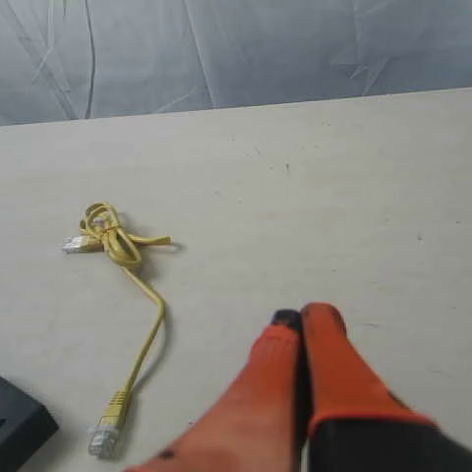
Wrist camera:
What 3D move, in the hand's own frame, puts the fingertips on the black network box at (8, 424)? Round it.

Left: 16 cm / down: 13 cm / forward: 12 cm

